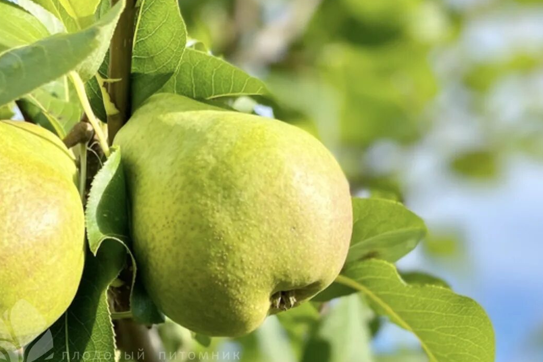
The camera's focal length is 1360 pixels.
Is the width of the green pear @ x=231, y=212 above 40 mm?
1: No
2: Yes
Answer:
2
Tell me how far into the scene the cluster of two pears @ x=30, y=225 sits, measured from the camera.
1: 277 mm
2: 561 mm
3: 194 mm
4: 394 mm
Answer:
4
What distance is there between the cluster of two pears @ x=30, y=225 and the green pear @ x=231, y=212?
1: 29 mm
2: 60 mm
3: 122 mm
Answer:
2
